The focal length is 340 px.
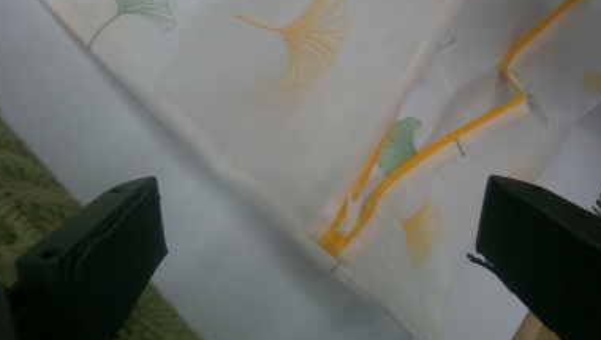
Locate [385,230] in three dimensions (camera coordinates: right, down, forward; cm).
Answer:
(5.8, 4.1, 23.8)

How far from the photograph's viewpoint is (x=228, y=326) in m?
0.197

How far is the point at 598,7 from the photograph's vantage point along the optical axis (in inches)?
13.33

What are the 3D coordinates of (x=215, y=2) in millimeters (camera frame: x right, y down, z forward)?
(-58, -114, 230)

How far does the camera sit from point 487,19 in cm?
30.9

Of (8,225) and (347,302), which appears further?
(347,302)

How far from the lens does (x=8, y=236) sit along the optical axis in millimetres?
117

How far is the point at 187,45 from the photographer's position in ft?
0.715

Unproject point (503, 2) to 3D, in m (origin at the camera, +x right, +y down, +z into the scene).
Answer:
(0.186, -0.154, 0.320)

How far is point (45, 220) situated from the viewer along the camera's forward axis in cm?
14.1

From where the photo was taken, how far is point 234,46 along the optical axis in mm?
228

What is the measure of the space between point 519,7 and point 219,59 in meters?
0.287

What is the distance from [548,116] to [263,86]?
0.257 m

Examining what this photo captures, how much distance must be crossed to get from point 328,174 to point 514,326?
182 mm

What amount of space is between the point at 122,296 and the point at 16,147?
0.151 meters

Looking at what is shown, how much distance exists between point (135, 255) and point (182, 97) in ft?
0.506

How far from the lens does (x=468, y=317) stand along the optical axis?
0.814ft

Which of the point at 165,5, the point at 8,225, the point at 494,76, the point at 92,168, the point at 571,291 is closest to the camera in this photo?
the point at 571,291

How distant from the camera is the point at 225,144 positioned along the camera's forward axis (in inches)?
8.44

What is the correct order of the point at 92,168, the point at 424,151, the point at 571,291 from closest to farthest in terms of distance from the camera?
the point at 571,291
the point at 92,168
the point at 424,151

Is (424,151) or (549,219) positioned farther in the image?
(424,151)

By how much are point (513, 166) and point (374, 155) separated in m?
0.129

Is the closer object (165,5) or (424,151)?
(165,5)
